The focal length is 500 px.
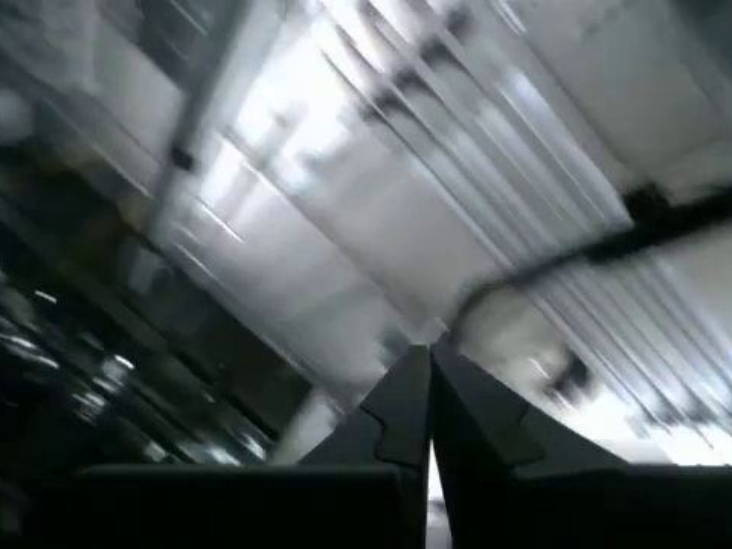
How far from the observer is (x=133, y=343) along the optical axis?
2143mm

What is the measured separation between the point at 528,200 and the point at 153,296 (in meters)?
1.660

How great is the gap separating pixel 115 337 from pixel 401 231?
1710 millimetres

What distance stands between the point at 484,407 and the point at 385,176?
2.748 feet

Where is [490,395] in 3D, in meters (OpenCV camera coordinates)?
(0.020, 0.019, 0.077)

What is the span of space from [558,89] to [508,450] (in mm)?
650

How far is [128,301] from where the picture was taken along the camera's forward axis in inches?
80.03

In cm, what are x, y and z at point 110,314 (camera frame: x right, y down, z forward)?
(-106.7, 16.9, 210.3)

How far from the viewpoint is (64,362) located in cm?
228.7

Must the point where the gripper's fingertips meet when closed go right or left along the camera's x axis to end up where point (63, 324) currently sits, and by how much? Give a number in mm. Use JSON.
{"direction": "left", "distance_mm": 1329}

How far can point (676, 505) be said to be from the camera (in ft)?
0.112

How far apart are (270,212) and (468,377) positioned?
1137mm

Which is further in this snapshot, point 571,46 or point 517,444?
point 571,46

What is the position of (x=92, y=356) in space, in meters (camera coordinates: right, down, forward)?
(-1.212, 0.362, 2.227)

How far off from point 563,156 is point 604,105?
0.087m

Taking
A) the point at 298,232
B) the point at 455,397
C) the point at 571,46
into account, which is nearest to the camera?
the point at 455,397

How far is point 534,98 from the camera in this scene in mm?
643

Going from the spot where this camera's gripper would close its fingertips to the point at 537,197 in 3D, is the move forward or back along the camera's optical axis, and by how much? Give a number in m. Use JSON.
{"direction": "forward", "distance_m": 0.611}

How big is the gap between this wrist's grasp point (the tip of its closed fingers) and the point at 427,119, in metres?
0.705

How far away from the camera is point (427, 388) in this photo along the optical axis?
0.082 m

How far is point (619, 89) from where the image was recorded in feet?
1.866

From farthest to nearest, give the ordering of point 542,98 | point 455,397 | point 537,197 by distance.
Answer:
point 537,197 > point 542,98 > point 455,397

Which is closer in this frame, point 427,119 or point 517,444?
point 517,444

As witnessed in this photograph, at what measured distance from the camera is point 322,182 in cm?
98.9

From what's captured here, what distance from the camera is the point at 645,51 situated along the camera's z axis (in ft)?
1.748

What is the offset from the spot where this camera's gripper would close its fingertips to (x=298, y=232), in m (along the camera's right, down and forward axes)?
(-0.172, -0.118, 1.055)

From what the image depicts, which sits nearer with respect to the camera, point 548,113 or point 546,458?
point 546,458
